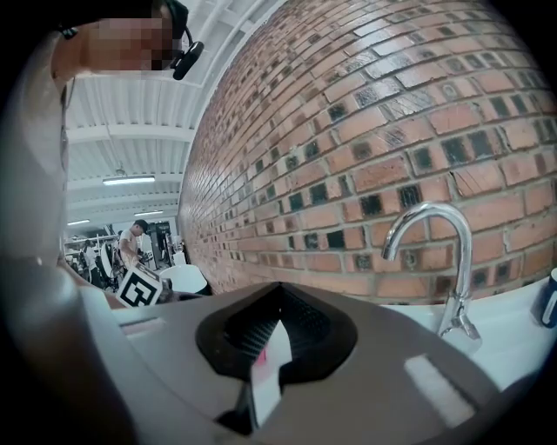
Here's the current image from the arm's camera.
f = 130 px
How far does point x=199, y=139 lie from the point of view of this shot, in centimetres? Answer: 119.3cm.
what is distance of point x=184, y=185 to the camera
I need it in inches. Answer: 85.7in.
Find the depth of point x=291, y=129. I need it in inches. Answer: 14.0in.
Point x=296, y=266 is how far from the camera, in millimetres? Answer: 409mm.
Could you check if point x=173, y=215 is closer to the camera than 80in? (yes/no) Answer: No.
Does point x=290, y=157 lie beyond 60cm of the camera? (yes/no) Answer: No.
